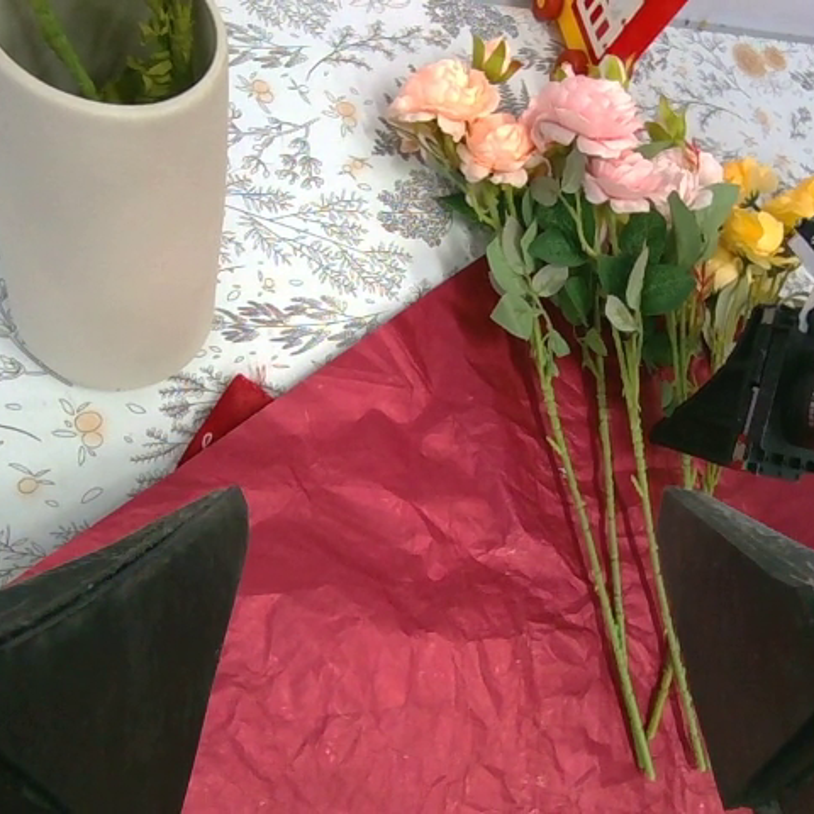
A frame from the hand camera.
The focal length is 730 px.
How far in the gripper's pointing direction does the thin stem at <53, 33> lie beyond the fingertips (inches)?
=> Approximately 6.2 inches.
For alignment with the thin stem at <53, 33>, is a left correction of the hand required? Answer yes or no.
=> Yes.
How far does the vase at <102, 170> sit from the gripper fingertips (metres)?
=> Around 0.164 metres, I'd say.
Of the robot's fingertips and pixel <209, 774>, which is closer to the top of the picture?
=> The robot's fingertips are closer to the top edge than pixel <209, 774>.
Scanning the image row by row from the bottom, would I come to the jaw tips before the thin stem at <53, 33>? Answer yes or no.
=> Yes.
